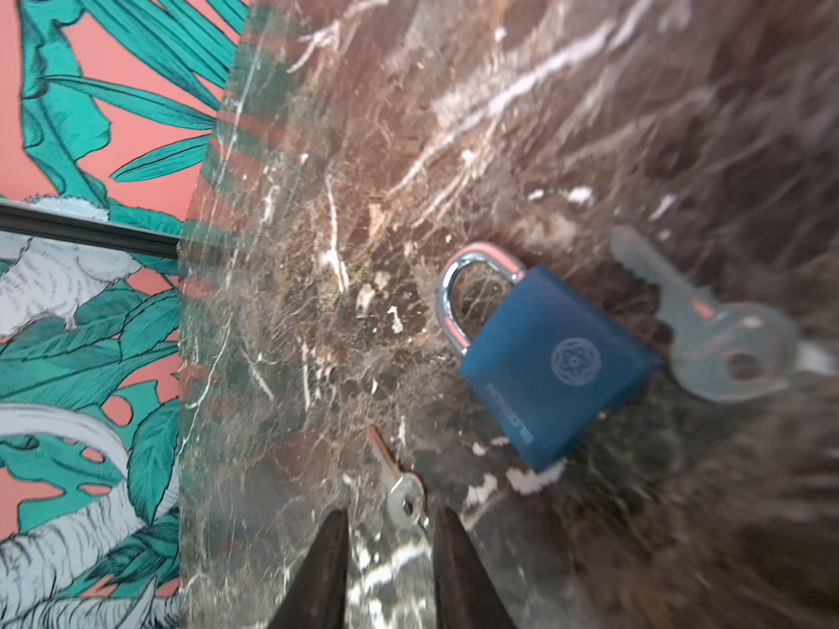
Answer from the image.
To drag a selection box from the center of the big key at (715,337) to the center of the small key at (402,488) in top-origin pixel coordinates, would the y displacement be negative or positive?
Positive

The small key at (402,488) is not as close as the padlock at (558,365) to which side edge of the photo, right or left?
Right

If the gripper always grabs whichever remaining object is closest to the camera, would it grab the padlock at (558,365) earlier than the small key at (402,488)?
Yes

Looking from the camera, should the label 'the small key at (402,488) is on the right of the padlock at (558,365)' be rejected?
Yes

